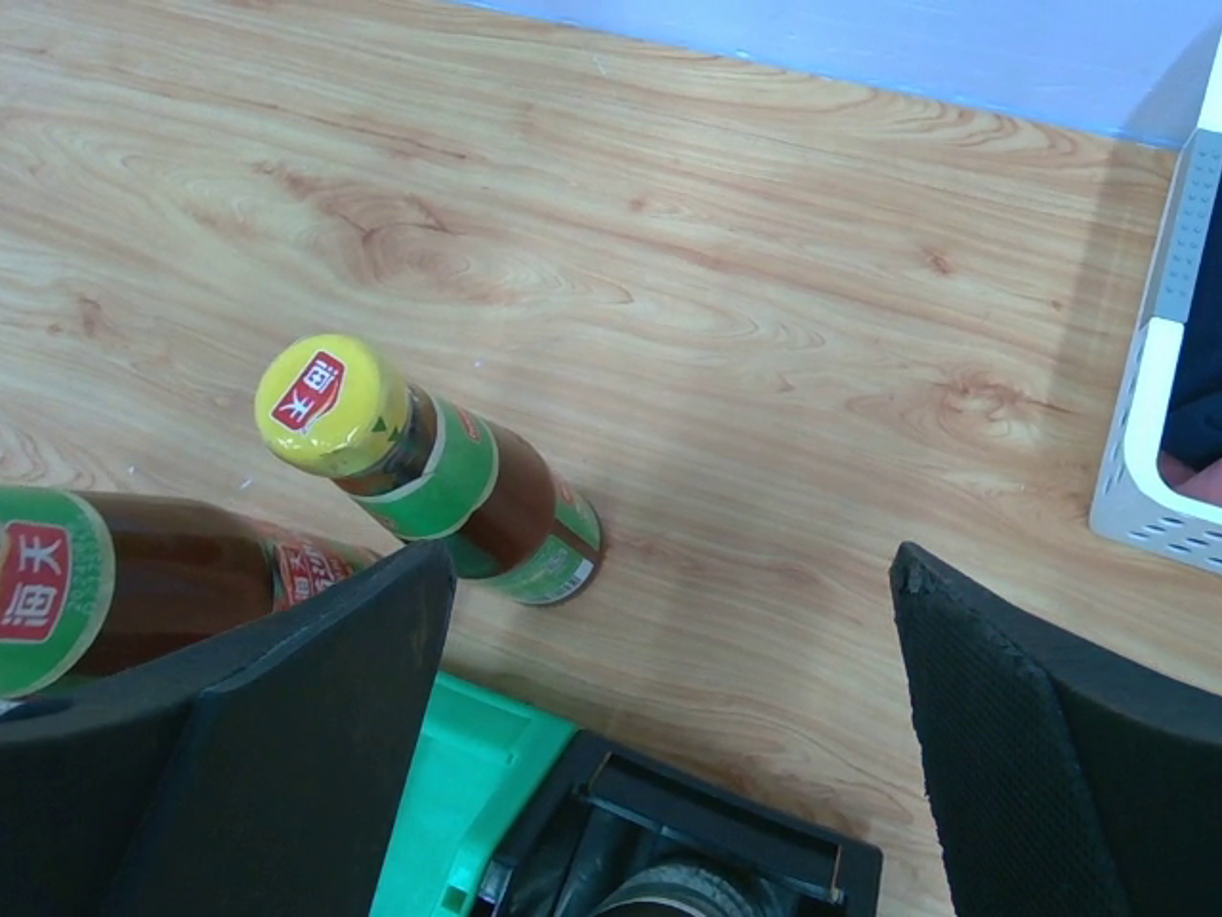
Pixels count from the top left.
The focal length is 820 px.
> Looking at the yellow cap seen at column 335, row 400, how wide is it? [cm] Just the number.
3.4
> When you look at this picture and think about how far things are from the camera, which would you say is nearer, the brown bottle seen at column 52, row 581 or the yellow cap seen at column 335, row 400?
brown bottle
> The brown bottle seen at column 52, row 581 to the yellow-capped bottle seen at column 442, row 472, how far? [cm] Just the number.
8.7
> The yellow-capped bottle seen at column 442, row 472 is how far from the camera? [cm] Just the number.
21.8
